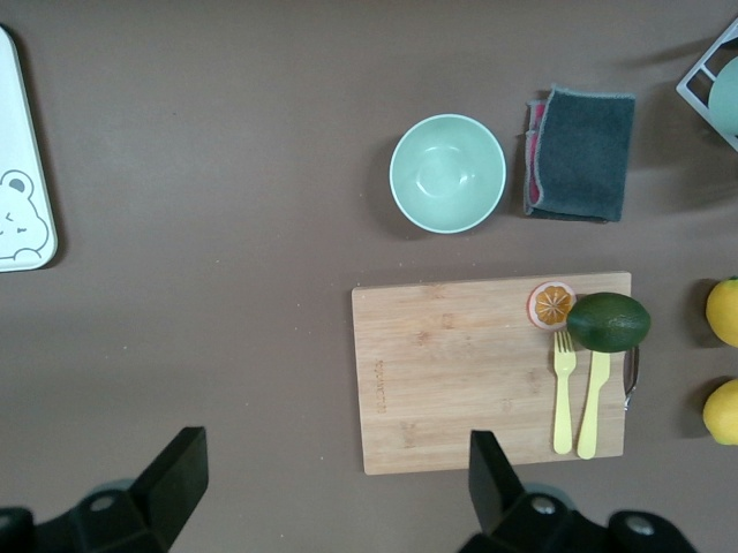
* **fingertip plane to the cutting board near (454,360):** 36.0 centimeters
* **the dried orange slice distance from fingertips:** 41.6 centimeters
* **left or right from the gripper to the cutting board:** Right
